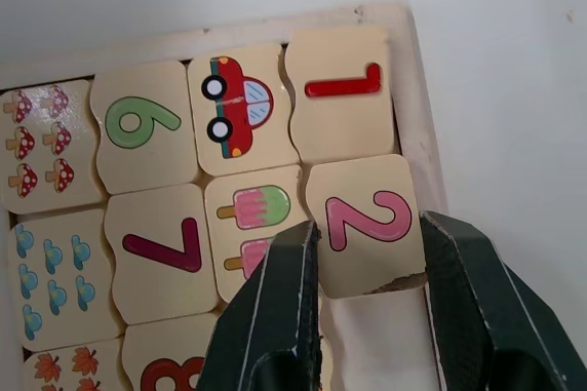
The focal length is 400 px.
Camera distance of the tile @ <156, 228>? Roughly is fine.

about 0.11m

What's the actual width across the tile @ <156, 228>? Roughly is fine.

about 0.03m

